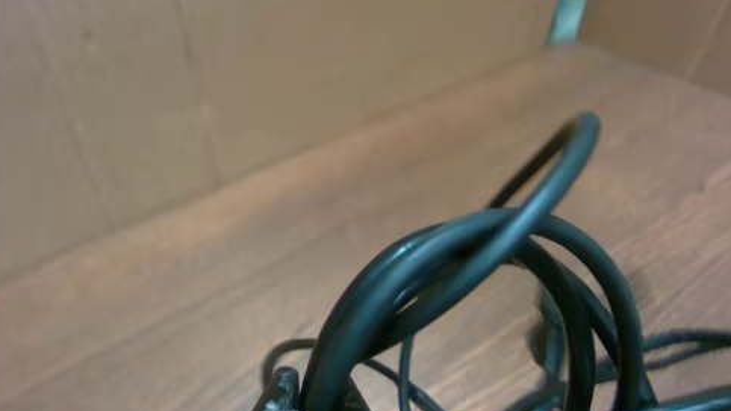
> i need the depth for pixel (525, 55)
92.9 cm
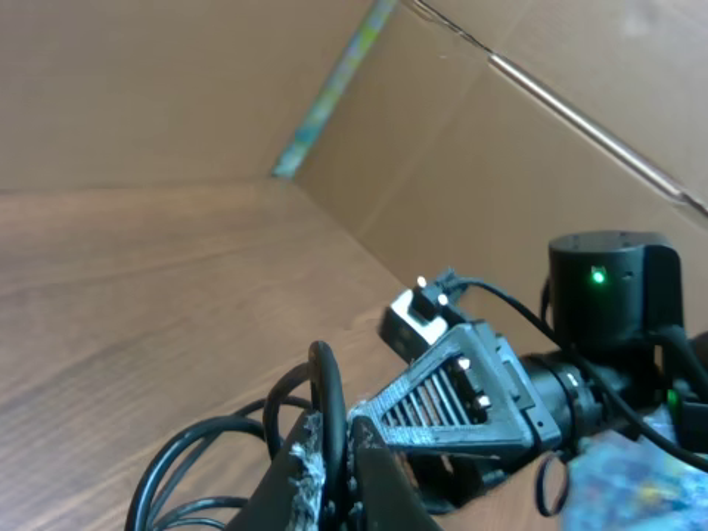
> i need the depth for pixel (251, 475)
48.5 cm
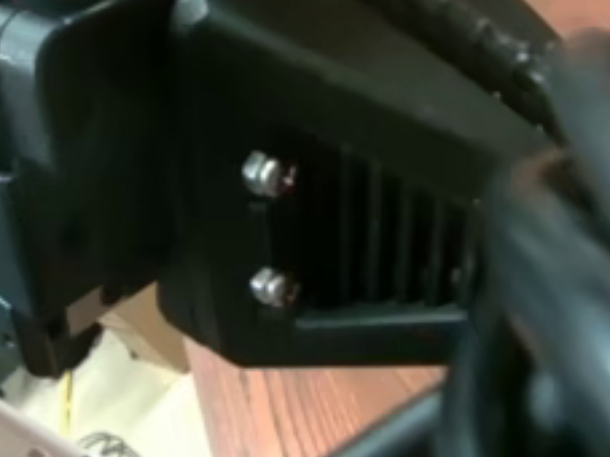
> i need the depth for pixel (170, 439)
275.1 cm
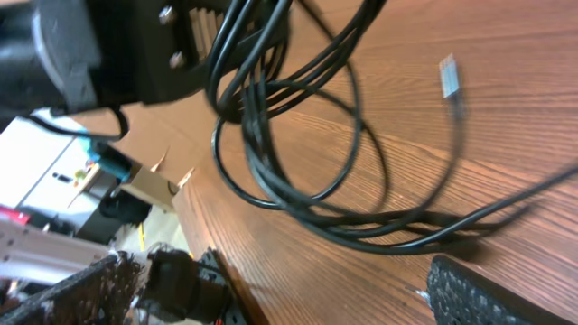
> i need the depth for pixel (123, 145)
86.8 cm
